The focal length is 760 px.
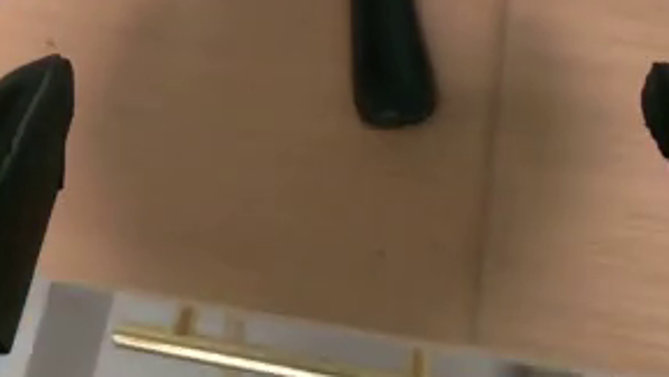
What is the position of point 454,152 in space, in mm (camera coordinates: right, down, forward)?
(36, -11, 231)

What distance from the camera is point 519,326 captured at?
0.710 feet

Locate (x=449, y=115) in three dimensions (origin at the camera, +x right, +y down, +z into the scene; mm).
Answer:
(35, -23, 235)

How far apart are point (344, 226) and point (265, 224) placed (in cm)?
2.3

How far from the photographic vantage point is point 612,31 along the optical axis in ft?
0.810

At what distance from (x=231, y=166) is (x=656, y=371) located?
131 mm

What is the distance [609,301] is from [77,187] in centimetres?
15.6

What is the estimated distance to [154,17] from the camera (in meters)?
0.240

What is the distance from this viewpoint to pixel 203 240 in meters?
0.219

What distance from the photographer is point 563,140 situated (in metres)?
0.234

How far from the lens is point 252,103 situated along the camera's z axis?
0.233 m

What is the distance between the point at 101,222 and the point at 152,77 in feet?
0.157

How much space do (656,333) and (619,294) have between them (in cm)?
1.4

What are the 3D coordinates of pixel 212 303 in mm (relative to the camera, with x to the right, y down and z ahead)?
(-34, 31, 214)

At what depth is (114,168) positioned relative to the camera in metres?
0.225

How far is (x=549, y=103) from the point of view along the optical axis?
0.238 metres

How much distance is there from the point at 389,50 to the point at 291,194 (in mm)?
51

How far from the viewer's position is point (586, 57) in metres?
0.243
